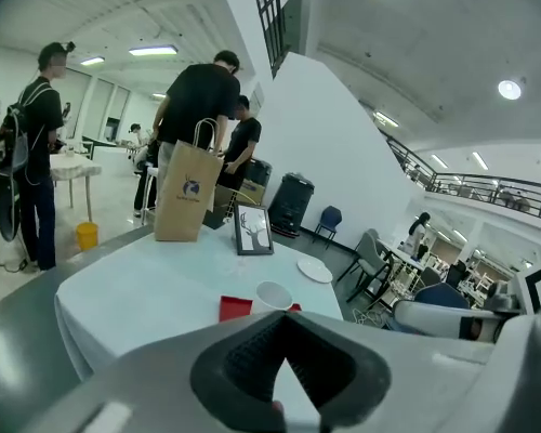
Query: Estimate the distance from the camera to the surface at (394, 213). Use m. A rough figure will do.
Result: 3.2
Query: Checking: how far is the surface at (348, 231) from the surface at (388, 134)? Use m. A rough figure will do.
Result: 3.3
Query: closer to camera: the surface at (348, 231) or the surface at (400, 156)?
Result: surface at (348, 231)
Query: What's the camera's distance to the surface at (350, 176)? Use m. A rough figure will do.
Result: 3.1
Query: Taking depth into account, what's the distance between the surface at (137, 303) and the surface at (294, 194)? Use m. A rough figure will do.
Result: 2.6
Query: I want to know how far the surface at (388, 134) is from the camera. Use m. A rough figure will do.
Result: 3.9
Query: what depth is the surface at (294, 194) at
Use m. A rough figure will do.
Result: 2.7
